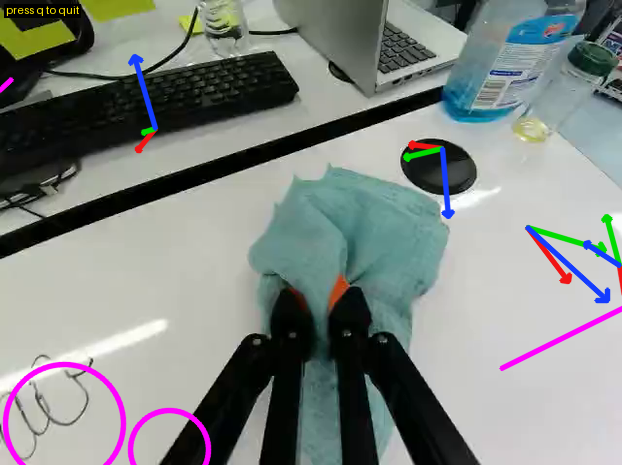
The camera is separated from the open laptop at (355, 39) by 0.295 m.
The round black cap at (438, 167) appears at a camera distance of 0.284 m.
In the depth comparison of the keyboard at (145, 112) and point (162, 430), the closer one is point (162, 430).
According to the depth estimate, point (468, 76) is 0.277 m from the camera.
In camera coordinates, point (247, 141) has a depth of 0.301 m.
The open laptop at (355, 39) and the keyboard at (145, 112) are 0.277 m apart.
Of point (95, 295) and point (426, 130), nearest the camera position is point (95, 295).
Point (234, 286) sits 0.223 m from the camera.
